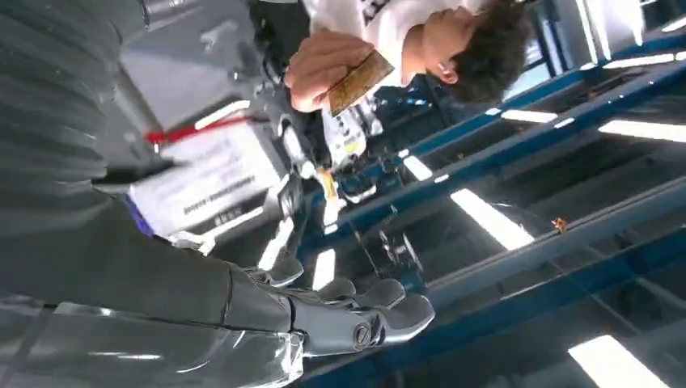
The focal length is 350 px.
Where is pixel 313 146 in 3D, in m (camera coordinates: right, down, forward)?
(-0.179, -0.296, 2.080)

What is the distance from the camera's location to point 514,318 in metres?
2.034

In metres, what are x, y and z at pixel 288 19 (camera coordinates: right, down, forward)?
(-0.304, -0.973, 1.913)

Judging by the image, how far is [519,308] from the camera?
6.622 ft

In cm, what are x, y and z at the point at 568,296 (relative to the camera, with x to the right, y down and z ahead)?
(128.6, 57.1, 198.5)

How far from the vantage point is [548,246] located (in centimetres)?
228.5

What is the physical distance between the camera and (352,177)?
7.382ft

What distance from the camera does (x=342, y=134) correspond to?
2.021 m

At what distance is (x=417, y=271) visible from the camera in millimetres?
2275

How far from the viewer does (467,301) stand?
240.9 centimetres

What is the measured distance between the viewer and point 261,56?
1970 millimetres

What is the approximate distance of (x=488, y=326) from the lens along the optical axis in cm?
205.6
